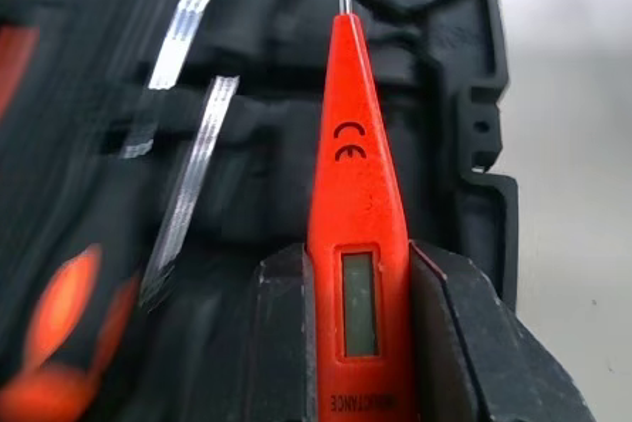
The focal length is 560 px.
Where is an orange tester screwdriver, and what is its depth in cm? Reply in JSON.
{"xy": [350, 246], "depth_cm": 8.8}
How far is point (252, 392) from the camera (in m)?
0.061
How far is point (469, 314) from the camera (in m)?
0.070
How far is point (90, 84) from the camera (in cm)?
18.5
